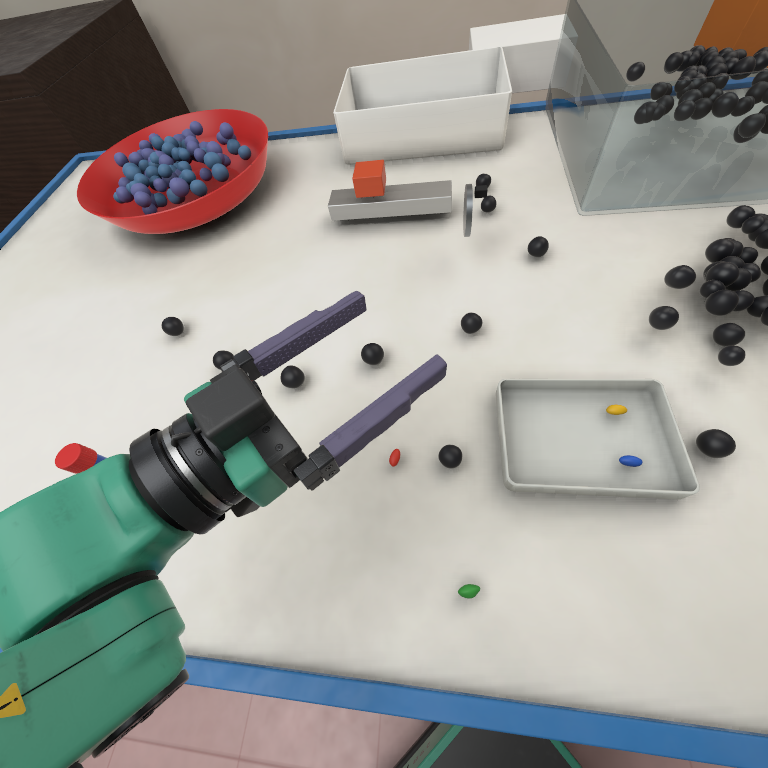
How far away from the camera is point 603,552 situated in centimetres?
34.6

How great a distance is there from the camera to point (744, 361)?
1.400ft

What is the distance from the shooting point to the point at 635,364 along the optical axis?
0.44m

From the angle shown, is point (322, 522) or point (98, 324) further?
point (98, 324)

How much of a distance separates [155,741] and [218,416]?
124.3 centimetres

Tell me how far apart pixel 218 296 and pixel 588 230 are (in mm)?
633

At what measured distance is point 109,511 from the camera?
0.600 ft

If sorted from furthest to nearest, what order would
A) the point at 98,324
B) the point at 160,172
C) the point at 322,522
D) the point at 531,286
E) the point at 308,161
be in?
1. the point at 308,161
2. the point at 160,172
3. the point at 98,324
4. the point at 531,286
5. the point at 322,522

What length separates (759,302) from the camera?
422 millimetres

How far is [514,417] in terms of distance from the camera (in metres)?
0.43

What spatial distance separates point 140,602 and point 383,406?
160mm

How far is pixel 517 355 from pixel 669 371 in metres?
0.18

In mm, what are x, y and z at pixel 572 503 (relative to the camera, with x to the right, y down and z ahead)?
(200, 127, 372)

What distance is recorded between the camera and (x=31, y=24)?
121.0 centimetres

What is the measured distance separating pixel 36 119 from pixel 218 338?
43.81 inches

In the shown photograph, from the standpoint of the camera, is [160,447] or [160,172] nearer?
[160,447]

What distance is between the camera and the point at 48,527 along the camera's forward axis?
172mm

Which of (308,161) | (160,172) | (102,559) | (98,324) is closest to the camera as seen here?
(102,559)

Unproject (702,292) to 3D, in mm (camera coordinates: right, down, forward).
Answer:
(408, -117, 449)

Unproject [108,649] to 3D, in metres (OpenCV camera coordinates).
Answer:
(-0.123, 0.118, 0.156)

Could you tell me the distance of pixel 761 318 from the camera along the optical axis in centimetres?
42.2

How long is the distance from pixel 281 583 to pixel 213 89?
6.646 ft

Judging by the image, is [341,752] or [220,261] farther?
[341,752]
